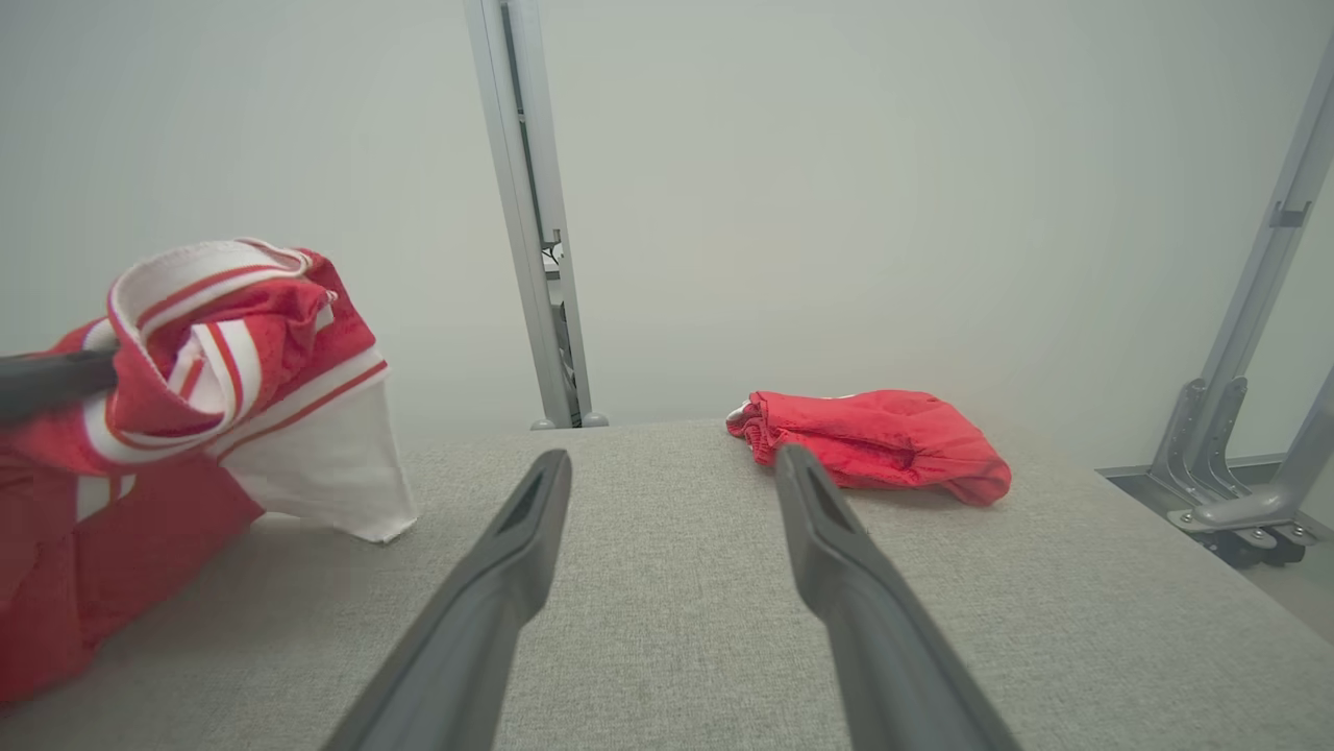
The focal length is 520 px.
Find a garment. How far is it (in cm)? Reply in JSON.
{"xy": [891, 439], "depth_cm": 31.4}
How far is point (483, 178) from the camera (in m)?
0.617
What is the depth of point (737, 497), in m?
0.336
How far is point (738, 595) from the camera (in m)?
0.259
